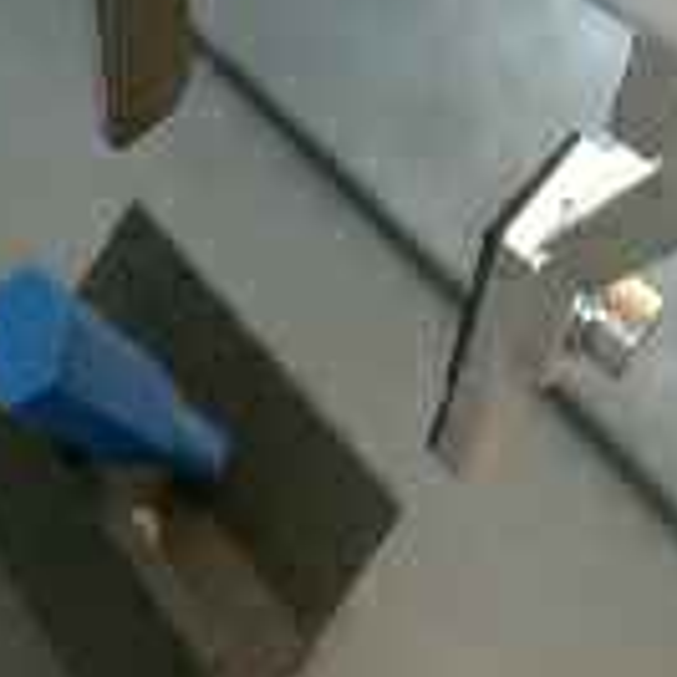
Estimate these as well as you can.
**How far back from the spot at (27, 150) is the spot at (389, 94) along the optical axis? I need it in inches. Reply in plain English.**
It's 3.2 inches farther away.

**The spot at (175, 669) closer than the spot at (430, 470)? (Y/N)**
Y

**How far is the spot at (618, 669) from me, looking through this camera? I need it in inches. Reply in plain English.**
10.9 inches.

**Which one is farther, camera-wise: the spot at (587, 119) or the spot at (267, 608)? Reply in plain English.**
the spot at (587, 119)

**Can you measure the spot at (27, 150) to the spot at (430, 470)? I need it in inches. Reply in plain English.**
About 7.6 inches.

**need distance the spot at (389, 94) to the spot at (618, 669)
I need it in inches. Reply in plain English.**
My estimate is 9.0 inches.

